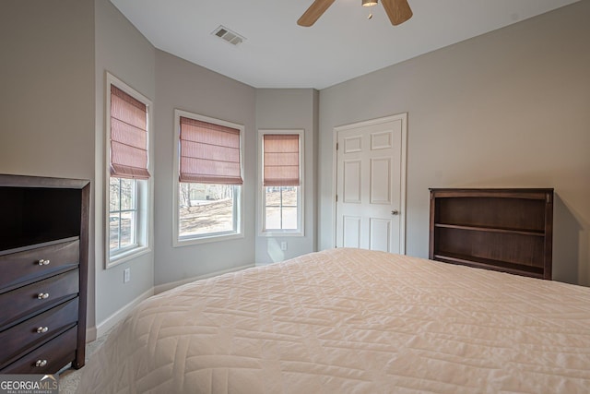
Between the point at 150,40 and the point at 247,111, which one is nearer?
the point at 150,40

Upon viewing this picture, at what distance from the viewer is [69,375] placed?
1.71 m

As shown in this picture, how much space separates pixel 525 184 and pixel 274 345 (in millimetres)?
2616

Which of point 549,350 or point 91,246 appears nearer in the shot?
point 549,350

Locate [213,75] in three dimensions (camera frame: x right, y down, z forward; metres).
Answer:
(-1.05, -1.56, 3.45)

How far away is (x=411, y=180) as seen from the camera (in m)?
3.10

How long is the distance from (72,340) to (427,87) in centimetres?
379

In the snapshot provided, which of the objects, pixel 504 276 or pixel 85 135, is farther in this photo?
pixel 85 135

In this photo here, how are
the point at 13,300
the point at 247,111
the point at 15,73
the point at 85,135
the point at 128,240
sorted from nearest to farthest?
the point at 13,300
the point at 15,73
the point at 85,135
the point at 128,240
the point at 247,111

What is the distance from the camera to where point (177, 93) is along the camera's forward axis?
3123mm

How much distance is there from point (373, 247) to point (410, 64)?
222 cm

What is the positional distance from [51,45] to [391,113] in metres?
3.18

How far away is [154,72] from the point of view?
294cm

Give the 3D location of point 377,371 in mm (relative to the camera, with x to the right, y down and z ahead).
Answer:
(214, 451, 697)

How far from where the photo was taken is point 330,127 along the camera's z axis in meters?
3.91

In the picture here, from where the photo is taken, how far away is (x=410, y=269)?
5.34 ft

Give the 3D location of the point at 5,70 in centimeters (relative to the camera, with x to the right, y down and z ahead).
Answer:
(-180, -78, 167)

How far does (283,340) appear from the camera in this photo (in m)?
0.85

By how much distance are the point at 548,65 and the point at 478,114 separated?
578mm

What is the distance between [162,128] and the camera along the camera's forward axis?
302 centimetres

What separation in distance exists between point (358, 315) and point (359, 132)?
2947 mm

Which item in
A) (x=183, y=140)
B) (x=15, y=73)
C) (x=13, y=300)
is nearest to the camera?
(x=13, y=300)

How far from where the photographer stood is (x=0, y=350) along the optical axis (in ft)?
4.21
